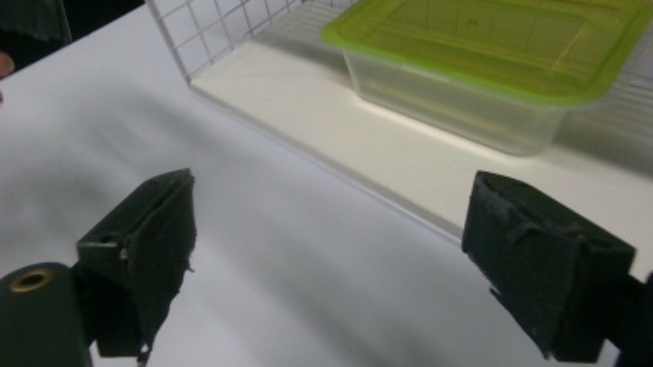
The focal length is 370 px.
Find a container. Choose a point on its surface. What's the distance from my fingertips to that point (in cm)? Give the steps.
Where the fingertips would meet: at (321, 198), depth ≈ 11.2 cm
Container: at (485, 52), depth ≈ 26.5 cm
Forward = object depth − fingertip depth = 26.5 − 11.2 = 15.3 cm
Right of the fingertips ≈ 13.0 cm
Down from the fingertips ≈ -9.5 cm
Straight-line distance = √(forward² + right² + down²) = √(15.3² + 13.0² + (-9.5)²) = 22.2 cm
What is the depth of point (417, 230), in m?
0.207
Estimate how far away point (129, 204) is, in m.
0.074
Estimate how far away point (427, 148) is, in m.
0.225
